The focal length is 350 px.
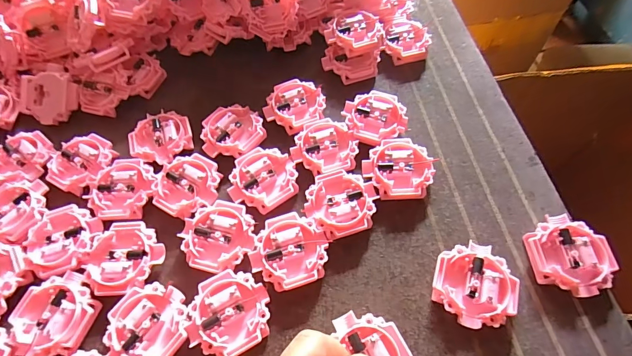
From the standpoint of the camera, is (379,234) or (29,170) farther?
(29,170)

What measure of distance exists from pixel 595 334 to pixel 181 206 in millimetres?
297

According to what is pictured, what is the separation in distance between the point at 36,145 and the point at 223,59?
7.40 inches

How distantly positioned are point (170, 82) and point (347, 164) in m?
0.21

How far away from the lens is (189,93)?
36.2cm

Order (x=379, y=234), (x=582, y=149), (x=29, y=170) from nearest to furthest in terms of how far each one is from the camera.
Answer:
(x=379, y=234) < (x=29, y=170) < (x=582, y=149)

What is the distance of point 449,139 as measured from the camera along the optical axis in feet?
1.01

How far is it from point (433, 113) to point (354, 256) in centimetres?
15.3

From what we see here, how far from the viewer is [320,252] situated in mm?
251

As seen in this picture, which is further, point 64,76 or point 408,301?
point 64,76

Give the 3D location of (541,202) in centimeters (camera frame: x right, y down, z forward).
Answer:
(17.5, 1.9, 27.5)

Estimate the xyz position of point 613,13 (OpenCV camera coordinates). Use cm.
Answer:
(96.8, -53.5, 115.4)

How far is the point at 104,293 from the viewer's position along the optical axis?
0.25 m

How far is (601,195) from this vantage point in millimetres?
699

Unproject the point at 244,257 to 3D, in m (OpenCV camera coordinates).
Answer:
(-0.051, 0.057, 0.254)

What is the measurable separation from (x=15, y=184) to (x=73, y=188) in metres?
0.05

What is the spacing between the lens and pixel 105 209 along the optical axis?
0.916 ft

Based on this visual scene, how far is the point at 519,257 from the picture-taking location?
255 mm

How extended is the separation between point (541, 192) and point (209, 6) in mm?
349

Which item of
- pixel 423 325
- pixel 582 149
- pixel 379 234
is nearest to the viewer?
pixel 423 325

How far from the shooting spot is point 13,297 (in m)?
0.25

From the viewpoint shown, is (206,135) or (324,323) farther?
(206,135)

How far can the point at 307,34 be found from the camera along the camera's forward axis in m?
0.36
